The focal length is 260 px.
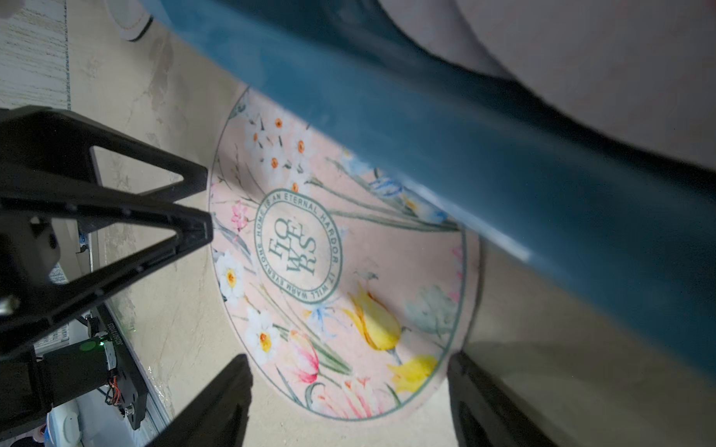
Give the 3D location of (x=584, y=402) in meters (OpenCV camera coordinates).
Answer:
(0.069, 0.051, 0.081)

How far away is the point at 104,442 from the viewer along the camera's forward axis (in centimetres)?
46.2

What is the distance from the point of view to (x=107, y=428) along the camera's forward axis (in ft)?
1.454

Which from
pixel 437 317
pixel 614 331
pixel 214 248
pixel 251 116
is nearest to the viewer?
pixel 614 331

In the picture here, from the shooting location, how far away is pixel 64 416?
55.7cm

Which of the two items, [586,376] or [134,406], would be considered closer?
[586,376]

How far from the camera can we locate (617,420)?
77 mm

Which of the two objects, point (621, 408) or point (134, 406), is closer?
point (621, 408)

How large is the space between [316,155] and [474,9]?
8.2 cm

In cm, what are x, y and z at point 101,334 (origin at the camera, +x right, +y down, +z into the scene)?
(-36.0, 14.6, 35.3)

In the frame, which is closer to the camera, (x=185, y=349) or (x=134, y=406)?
(x=185, y=349)

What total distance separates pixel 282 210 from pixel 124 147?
0.105m

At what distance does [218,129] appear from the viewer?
0.174 metres

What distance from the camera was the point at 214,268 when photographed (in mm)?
193

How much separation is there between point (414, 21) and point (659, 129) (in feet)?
0.228

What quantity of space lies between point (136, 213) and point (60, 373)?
14.88 inches

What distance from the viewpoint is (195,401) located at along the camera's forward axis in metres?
0.070

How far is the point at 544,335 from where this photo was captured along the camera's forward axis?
85mm

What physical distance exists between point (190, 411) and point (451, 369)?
8.3 centimetres

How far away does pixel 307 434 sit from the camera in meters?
0.153

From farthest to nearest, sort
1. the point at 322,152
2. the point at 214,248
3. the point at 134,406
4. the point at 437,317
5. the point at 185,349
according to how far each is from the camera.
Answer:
the point at 134,406 → the point at 185,349 → the point at 214,248 → the point at 322,152 → the point at 437,317

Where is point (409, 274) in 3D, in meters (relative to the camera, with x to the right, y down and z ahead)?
(0.021, 0.020, 0.108)

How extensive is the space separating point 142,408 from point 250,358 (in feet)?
0.905
